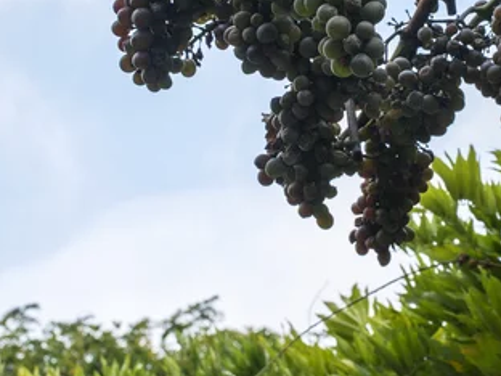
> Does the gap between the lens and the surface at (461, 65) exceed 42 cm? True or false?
True.
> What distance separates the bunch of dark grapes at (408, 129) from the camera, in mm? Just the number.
980
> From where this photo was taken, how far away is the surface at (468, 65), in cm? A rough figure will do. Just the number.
98
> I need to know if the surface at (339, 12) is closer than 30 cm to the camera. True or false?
False.
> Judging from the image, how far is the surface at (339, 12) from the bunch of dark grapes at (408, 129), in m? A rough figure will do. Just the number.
0.18
